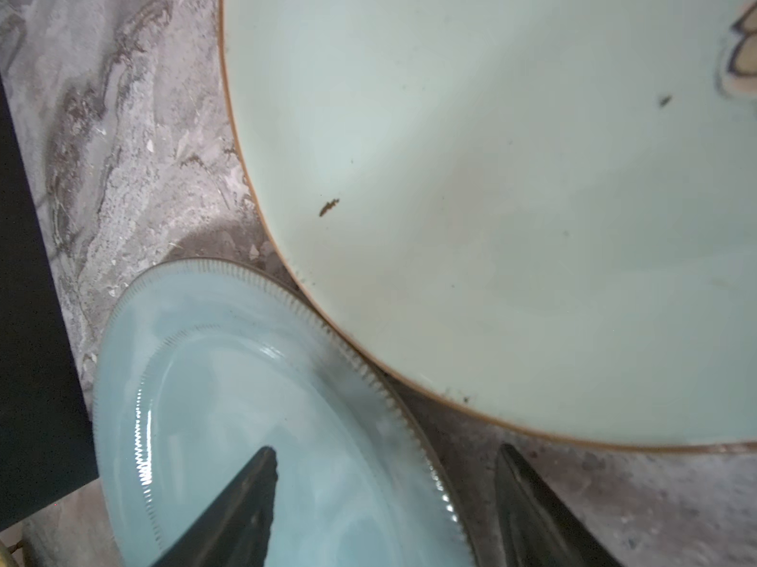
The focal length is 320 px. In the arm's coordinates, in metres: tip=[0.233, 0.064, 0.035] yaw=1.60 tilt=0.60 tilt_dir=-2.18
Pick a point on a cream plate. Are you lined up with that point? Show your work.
Cream plate: pixel (558, 191)
Where the gripper would land if it went straight down: (409, 427)
Offset right in the image ~ 0.042 m
Offset up in the image ~ 0.073 m
Image right, in the arm's axes = (cos(yaw), sin(yaw)) = (cos(1.60), sin(1.60)) = (-0.029, 1.000)
Image up, in the arm's axes = (-sin(yaw), cos(yaw)) = (-1.000, -0.029)
Move = offset right * image right + offset up * image up = 0.042 * (-0.029, 1.000) + 0.073 * (-1.000, -0.029) = (-0.074, 0.040) m
New position = tip + move = (0.233, 0.064) + (-0.074, 0.040) = (0.159, 0.104) m
Length of the move = sqrt((-0.074)**2 + 0.040**2) = 0.084 m
Lined up (within 0.02 m)? 0.084 >= 0.02, so no
